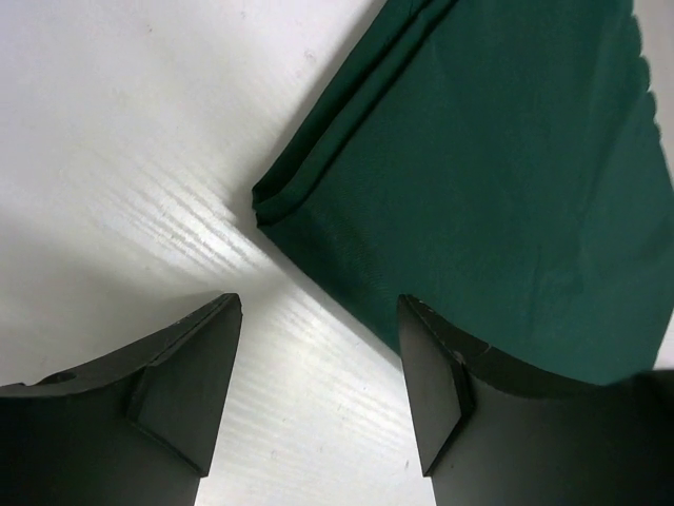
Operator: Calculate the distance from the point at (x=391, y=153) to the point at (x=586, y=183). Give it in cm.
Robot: The distance separating the point at (x=391, y=153) and the point at (x=586, y=183) is roughly 20.6 centimetres.
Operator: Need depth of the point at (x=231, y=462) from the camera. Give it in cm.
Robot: As far as I can tell, the point at (x=231, y=462) is 15.7 centimetres from the camera.
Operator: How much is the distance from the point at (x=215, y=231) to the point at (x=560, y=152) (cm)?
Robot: The segment joining the point at (x=215, y=231) and the point at (x=560, y=152) has a length of 24.9 centimetres.
